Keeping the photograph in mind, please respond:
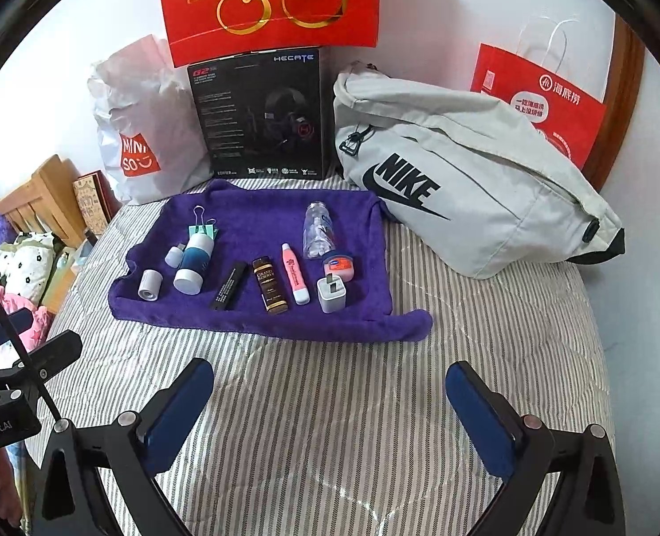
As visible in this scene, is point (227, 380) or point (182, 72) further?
point (182, 72)

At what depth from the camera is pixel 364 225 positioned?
1.179 feet

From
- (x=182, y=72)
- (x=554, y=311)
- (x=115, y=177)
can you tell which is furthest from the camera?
(x=115, y=177)

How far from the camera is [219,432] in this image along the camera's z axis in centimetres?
21.4

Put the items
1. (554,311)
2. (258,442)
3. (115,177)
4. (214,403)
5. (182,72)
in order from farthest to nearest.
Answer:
(115,177) > (182,72) > (554,311) > (214,403) > (258,442)

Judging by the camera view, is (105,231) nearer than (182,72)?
No

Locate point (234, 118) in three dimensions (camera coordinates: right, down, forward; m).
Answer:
(-0.153, -0.243, 0.375)

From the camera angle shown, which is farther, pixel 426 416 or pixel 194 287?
pixel 194 287

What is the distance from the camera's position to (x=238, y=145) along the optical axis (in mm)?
416

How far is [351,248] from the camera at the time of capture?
13.91 inches

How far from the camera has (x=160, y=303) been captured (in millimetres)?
303

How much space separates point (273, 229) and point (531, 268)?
39.4cm

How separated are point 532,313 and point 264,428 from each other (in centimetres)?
35.4

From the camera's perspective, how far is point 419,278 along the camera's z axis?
0.328 m

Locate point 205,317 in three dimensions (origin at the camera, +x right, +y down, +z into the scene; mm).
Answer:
(-129, 50, 259)

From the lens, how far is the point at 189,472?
184 mm

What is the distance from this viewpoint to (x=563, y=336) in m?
0.264

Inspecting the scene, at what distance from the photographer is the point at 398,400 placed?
237 mm

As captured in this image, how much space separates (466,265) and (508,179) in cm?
12.3

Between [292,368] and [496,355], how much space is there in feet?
0.753

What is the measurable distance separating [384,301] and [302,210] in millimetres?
193

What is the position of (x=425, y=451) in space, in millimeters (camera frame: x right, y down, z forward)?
(90, 171, 202)

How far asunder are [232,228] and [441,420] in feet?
1.193
